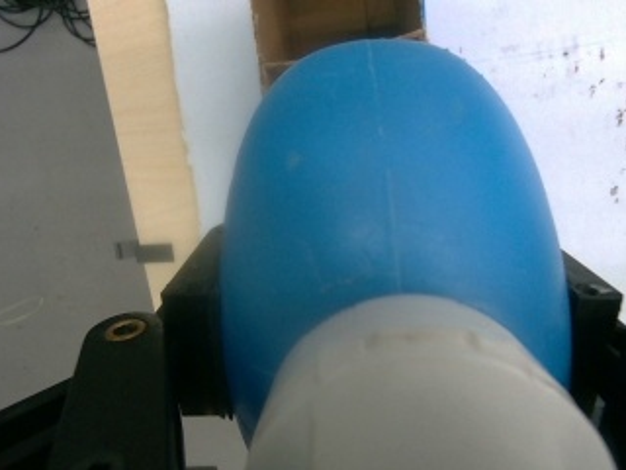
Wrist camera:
How far would I have to move to get from pixel (593, 237) to pixel (44, 245) in a straight line? (in m) -> 1.312 metres
Estimate, in the real 3D scene, the distance from pixel (47, 28) to pixel (102, 335). (in m) -> 1.315 metres
What distance is pixel (47, 28) from the camera at? (in m) -> 1.093 metres
